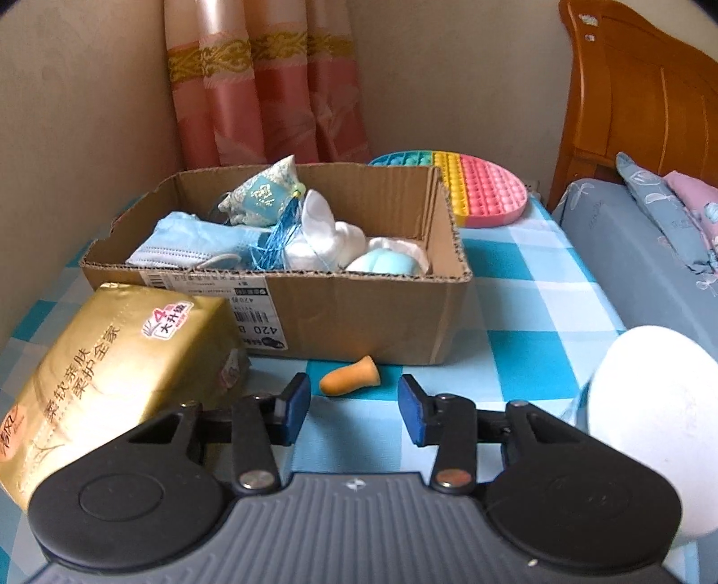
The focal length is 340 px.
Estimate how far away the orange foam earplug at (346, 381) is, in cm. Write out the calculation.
Real size ≈ 3.1 cm
Endpoints: (322, 392), (376, 368)
Size in the image = √((376 - 322)² + (392 - 368)²) = 59 px
Depth = focal length · real size / size in the image = 340 · 3.1 / 59 = 17.9 cm
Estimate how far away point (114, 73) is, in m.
0.293
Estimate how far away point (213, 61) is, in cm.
33.3
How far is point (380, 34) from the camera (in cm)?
72.4
